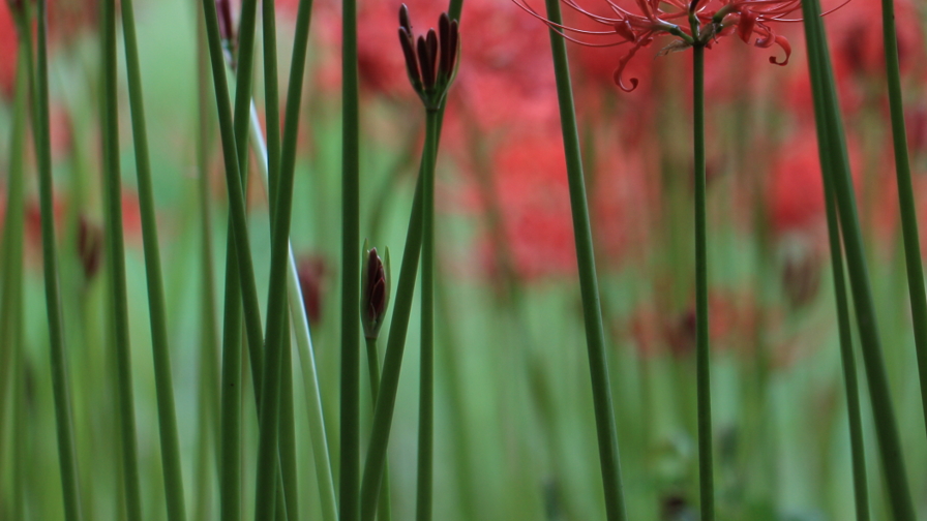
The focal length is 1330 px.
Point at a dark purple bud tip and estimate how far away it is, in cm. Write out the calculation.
Position in the image: (372, 296)
Endpoints: (371, 339), (374, 249)
Size in pixels = sqrt((374 - 371)^2 + (339 - 249)^2) = 90 px
Physical size: about 4.2 cm
Depth = focal length * physical size / size in pixels = 1330 * 4.2 / 90 = 62.1 cm
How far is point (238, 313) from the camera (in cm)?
64.8
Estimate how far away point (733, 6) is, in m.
0.57
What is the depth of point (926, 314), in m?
0.59
